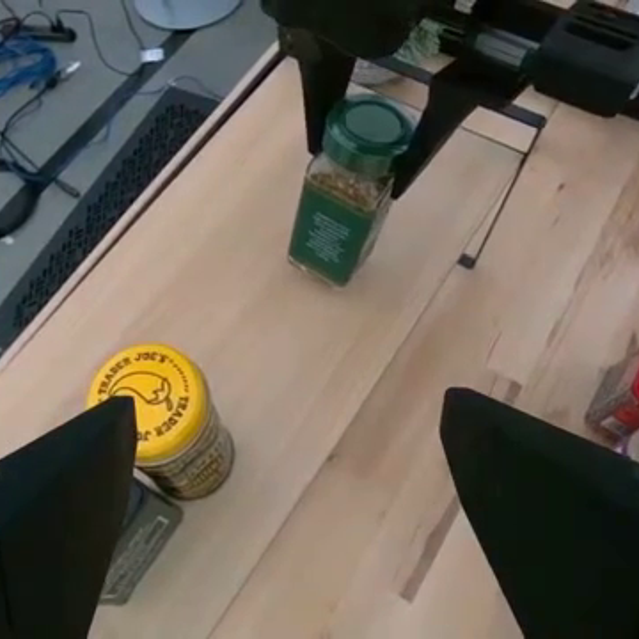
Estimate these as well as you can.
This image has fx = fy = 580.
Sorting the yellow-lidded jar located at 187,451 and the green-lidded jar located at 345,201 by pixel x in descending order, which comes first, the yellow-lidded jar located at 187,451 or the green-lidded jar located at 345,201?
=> the green-lidded jar
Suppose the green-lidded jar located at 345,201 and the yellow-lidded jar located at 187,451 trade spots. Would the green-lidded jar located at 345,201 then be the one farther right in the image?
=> no
